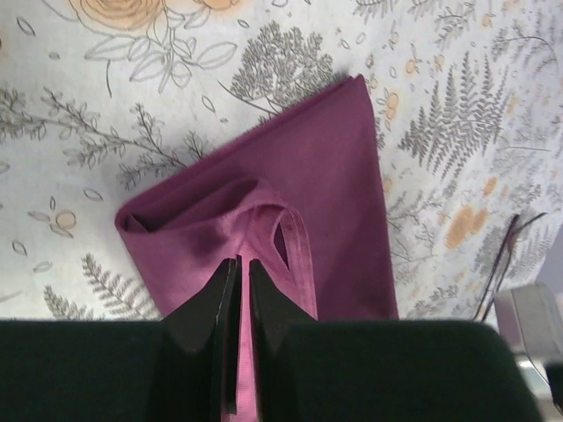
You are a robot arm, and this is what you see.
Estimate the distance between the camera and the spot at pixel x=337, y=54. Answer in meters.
0.204 m
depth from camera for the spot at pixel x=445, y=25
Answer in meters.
0.257 m
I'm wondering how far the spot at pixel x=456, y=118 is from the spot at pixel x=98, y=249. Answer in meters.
0.279 m
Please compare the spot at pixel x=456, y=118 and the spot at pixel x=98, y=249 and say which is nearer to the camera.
the spot at pixel x=98, y=249
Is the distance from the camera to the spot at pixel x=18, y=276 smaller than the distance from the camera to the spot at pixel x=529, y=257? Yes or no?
yes
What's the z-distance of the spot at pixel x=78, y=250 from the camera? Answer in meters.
0.149 m
